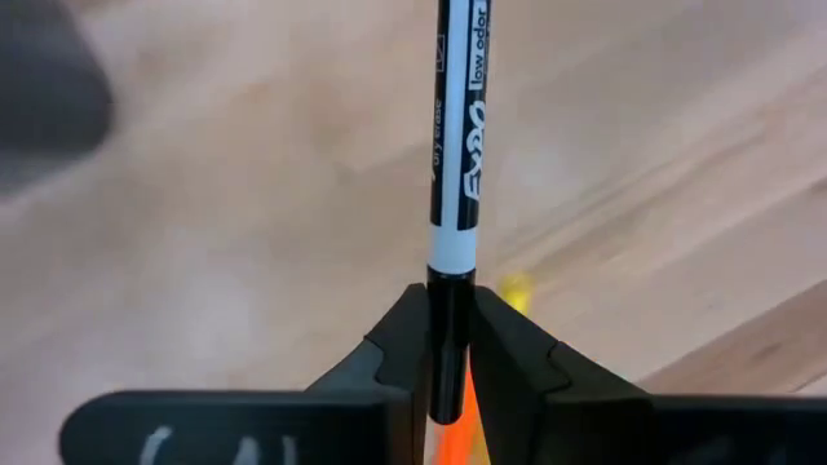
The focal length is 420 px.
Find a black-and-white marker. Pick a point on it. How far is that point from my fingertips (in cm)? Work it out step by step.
Where the fingertips would meet: at (455, 309), depth ~ 11.0 cm
Black-and-white marker: at (472, 76), depth ~ 8.3 cm
Ahead = object depth - fingertip depth = 8.3 - 11.0 = -2.7 cm
Right of the fingertips ~ 0.1 cm
Down from the fingertips ~ -5.1 cm
Straight-line distance = sqrt(ahead**2 + right**2 + down**2) = sqrt((-2.7)**2 + 0.1**2 + (-5.1)**2) = 5.8 cm
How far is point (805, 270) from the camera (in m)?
0.188
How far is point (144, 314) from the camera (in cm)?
15.4
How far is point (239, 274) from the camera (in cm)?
15.7
